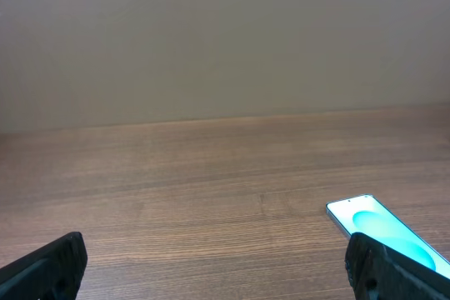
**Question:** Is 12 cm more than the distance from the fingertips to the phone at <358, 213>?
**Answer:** no

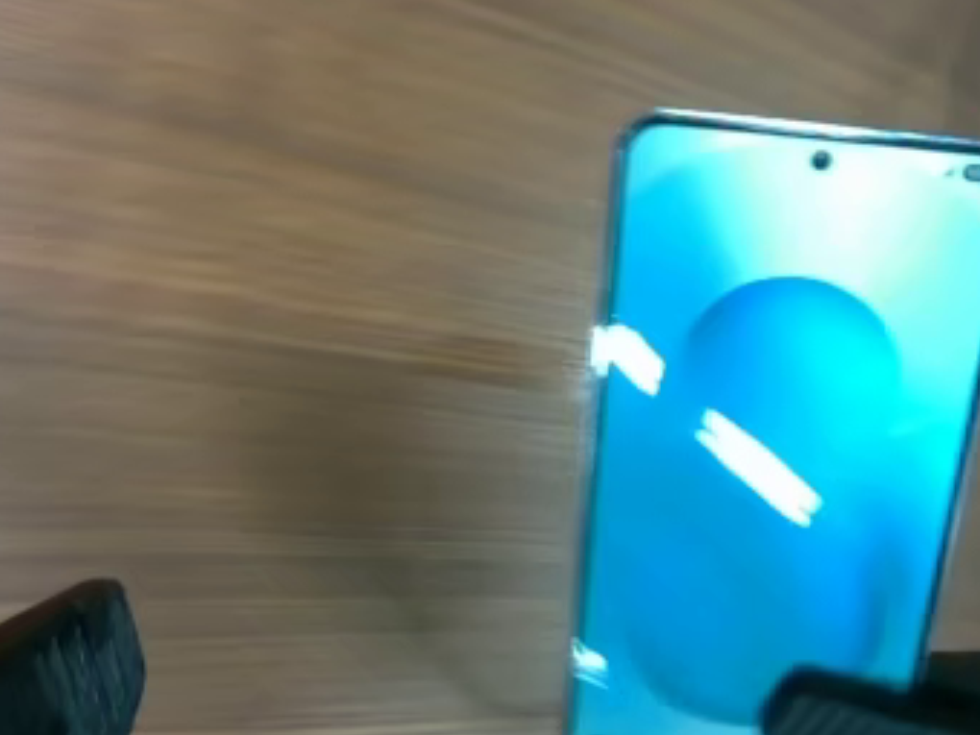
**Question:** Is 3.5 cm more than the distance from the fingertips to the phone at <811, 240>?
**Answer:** no

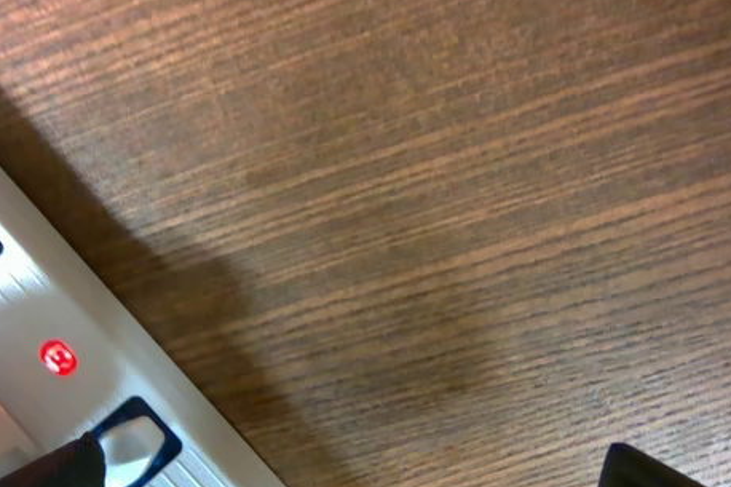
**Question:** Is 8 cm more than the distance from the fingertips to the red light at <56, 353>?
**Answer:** yes

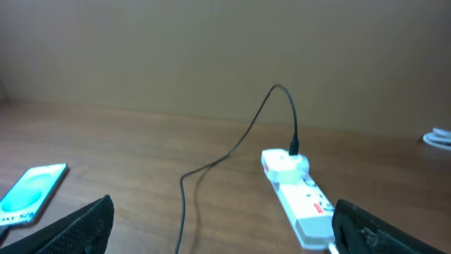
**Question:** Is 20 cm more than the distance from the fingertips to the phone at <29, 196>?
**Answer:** no

